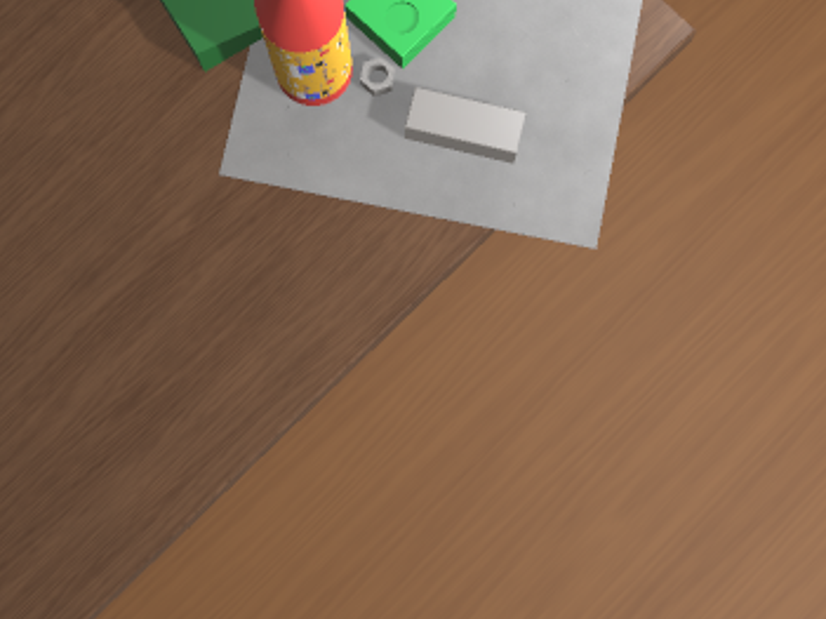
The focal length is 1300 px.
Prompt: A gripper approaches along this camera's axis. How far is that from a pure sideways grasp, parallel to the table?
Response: 79 degrees

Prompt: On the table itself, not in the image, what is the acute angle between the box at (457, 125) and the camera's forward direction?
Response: 73 degrees

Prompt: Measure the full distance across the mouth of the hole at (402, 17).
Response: 2.8cm

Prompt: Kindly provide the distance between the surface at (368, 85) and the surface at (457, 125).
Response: 8.3cm

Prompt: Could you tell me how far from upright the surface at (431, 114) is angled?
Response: 90 degrees

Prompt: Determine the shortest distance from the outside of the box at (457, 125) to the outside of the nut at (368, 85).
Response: 2.1cm

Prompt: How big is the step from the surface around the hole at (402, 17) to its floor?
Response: 0.3cm

